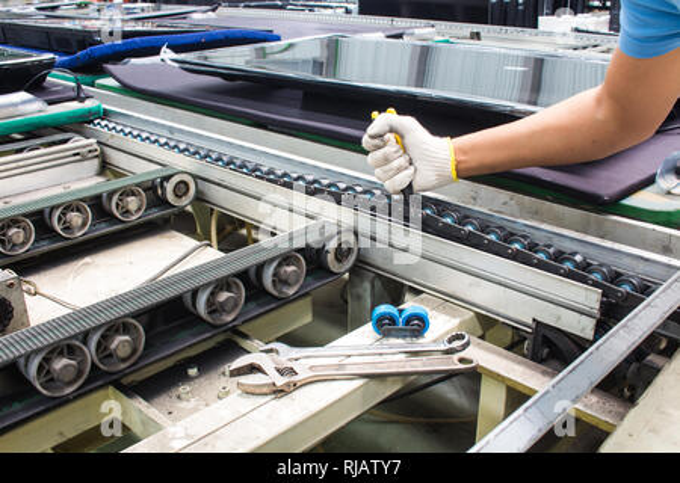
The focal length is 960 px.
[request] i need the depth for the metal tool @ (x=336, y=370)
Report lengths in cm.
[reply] About 94.2 centimetres.
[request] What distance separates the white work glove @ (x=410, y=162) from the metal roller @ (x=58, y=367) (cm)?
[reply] About 45.9 centimetres.
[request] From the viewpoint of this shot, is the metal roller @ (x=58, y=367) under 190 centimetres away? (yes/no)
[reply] Yes.
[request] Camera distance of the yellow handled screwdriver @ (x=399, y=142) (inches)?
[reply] About 44.4 inches.
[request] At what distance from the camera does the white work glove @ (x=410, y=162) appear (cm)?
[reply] About 113.2 centimetres.
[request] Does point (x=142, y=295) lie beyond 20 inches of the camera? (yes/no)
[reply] Yes.
